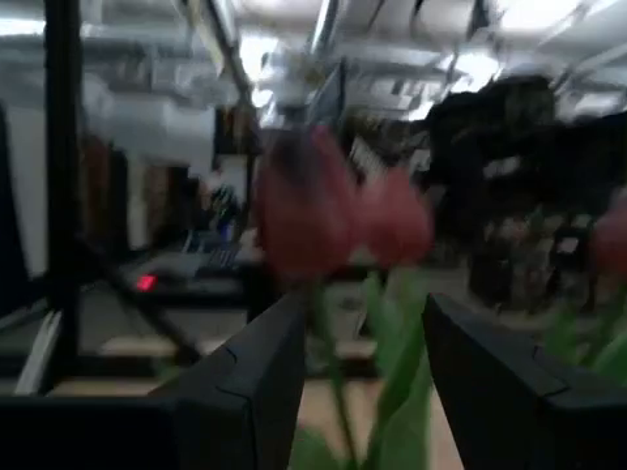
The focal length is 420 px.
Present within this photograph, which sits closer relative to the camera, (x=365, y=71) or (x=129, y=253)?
(x=365, y=71)

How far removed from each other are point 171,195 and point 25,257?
2.23m

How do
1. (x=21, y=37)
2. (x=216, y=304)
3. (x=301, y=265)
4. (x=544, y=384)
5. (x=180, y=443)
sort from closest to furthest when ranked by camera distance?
(x=180, y=443) < (x=544, y=384) < (x=301, y=265) < (x=216, y=304) < (x=21, y=37)

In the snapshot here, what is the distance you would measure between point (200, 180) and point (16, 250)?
2.38m

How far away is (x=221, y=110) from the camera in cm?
519.4

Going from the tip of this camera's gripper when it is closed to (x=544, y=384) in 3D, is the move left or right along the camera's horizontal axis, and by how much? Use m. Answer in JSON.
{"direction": "right", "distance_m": 0.019}

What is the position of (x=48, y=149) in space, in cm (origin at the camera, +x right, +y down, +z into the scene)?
(-39.2, -12.7, 64.2)

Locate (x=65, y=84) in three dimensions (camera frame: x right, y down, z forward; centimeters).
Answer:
(-36.9, -22.5, 64.5)

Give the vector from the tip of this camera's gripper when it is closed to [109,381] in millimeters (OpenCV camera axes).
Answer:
(-334, 211, 564)

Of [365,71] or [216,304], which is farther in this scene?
[365,71]

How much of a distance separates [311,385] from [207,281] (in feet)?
1.74

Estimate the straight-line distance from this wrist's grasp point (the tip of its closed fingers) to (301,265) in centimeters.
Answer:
2.5

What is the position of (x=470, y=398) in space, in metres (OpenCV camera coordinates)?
(0.029, 0.030, 0.078)

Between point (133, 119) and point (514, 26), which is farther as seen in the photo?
point (133, 119)

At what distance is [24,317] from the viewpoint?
10.817 ft

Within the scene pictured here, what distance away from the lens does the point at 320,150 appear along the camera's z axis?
124 millimetres

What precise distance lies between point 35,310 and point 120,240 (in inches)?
69.76

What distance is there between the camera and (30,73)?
12.919 feet

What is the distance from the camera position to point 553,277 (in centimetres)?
435.7

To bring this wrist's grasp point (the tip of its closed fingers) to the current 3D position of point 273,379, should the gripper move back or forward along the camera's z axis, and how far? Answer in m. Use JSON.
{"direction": "back", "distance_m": 0.039}

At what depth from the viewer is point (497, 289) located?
447.9 centimetres

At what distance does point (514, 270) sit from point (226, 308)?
4.08m

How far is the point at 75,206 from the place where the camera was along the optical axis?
653 mm

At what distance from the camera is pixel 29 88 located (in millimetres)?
3926

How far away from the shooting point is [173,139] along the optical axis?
5.22 meters

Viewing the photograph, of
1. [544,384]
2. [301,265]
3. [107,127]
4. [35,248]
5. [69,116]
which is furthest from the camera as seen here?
[107,127]

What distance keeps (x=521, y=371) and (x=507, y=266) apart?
479.6 centimetres
